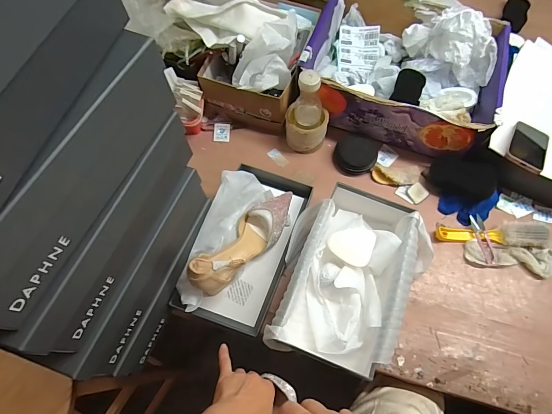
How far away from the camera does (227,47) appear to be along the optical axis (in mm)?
676

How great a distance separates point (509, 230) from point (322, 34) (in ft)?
1.825

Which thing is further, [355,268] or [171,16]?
[171,16]

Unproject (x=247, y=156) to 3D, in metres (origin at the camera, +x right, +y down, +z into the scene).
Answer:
(-0.060, -0.110, 0.731)

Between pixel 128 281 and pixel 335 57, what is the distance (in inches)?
26.52

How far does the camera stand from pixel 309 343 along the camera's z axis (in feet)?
1.740

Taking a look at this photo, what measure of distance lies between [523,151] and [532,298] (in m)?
0.466

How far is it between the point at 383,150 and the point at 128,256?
55.7 cm

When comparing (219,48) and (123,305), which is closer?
(123,305)

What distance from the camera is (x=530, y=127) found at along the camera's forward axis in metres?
0.657

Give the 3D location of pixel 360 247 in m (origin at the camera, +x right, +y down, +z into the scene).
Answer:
(0.150, 0.072, 0.566)

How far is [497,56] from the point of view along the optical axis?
649mm

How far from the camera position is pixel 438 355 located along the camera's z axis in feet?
1.813

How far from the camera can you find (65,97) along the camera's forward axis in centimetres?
30.6

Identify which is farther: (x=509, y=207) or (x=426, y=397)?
(x=509, y=207)

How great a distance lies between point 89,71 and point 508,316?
2.410 feet

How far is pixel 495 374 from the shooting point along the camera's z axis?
53.2 centimetres

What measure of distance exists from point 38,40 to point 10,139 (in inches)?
3.03

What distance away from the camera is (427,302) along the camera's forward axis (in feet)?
1.948

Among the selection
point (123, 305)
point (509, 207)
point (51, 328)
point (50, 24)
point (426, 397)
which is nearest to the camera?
point (50, 24)

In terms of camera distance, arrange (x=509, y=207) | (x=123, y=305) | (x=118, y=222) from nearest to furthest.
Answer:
(x=118, y=222) → (x=123, y=305) → (x=509, y=207)

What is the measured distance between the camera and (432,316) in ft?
1.915

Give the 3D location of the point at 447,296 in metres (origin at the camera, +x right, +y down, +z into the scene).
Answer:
(0.328, 0.170, 0.595)
